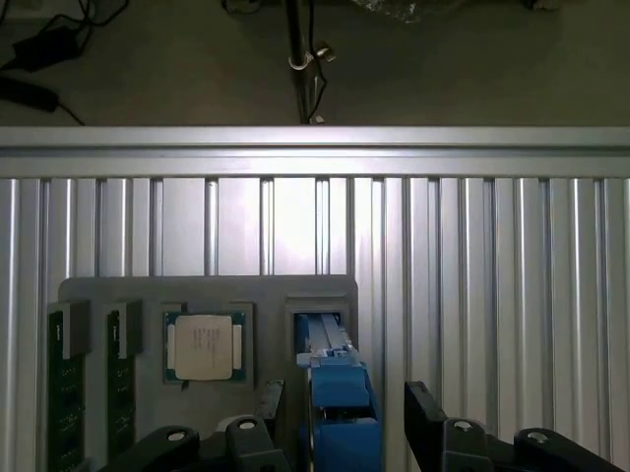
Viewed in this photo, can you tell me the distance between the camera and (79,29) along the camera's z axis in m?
1.112

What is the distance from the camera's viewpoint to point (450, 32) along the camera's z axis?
1.123m

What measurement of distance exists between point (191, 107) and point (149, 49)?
21.9cm

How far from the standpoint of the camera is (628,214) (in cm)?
27.8

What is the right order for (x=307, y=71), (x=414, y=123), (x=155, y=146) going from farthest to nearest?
(x=414, y=123) → (x=307, y=71) → (x=155, y=146)

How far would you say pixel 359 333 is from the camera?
0.271 m

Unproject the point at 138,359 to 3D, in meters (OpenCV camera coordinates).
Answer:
(-0.119, 0.081, 0.260)

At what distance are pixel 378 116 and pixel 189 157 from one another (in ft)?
3.006

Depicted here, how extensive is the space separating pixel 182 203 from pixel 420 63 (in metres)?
1.050

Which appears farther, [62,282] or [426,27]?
[426,27]

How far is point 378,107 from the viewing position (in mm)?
1101

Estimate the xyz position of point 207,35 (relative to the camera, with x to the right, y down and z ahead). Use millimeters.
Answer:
(-314, -600, 1126)

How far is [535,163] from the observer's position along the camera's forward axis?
0.278m

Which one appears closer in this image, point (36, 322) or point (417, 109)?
point (36, 322)

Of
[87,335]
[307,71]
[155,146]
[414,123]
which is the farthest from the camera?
[414,123]

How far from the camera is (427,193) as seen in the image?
0.277 metres

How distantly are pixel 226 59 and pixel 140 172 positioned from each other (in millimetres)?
983

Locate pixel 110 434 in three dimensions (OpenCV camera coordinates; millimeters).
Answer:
(-125, 119, 236)

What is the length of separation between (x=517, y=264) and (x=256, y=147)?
0.204m

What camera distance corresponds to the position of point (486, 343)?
0.892ft

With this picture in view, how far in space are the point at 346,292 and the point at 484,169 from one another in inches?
5.25

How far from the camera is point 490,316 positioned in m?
0.273

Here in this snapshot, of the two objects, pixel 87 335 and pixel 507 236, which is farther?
pixel 507 236
